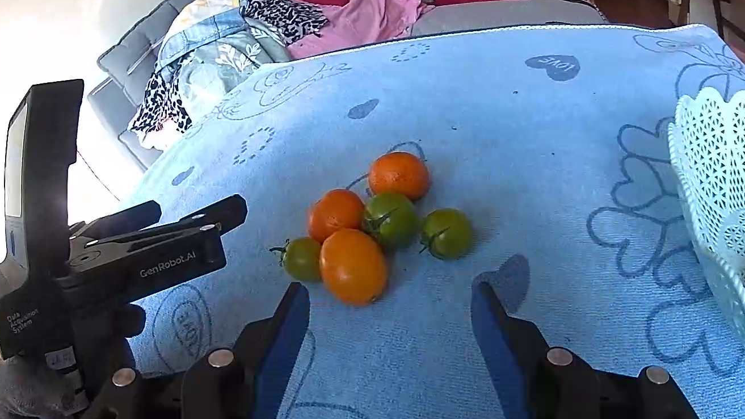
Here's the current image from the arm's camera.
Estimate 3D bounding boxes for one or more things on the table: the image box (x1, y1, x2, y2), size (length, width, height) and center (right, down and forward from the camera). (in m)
1. green tomato: [421, 208, 474, 259]; [0.026, 0.022, 0.023]; [0.043, 0.017, 0.193] m

